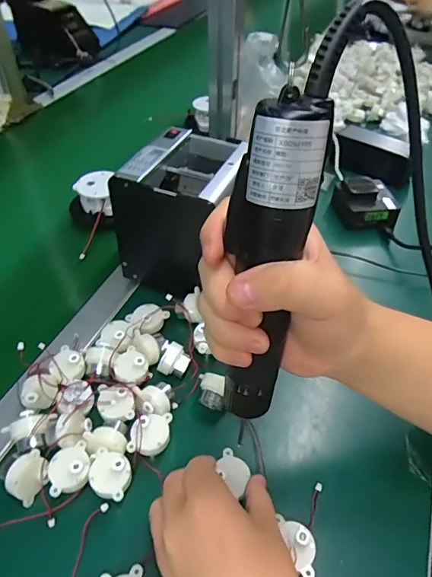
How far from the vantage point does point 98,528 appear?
1.074ft

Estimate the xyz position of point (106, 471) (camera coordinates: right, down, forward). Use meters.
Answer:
(-0.086, 0.145, 0.346)

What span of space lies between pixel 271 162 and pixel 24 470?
0.30 metres

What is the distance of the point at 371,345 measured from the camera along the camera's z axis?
10.36 inches

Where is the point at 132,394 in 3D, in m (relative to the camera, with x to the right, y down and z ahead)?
(-0.075, 0.096, 0.395)

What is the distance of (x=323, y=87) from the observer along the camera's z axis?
0.637 feet

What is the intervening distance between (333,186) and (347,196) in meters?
0.04

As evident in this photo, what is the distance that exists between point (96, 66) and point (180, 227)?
743 millimetres

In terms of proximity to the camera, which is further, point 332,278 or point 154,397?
point 154,397

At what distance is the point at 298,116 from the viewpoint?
18.9 centimetres

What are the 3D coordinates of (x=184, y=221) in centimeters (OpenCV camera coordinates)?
(-3.1, -6.5, 42.9)

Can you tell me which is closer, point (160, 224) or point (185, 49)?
point (160, 224)

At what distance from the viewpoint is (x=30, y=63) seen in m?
0.99

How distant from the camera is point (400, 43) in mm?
216

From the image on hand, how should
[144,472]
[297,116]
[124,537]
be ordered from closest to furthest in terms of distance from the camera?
[297,116] → [124,537] → [144,472]

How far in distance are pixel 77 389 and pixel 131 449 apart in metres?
0.07

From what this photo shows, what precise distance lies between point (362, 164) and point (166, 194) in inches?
17.61

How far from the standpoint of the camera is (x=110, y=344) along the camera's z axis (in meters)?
0.43

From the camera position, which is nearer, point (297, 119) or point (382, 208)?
point (297, 119)

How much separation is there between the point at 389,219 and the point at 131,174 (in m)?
0.36

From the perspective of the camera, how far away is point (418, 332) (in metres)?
0.29

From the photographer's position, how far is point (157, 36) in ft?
3.70

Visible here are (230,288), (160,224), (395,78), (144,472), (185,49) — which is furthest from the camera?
(185,49)
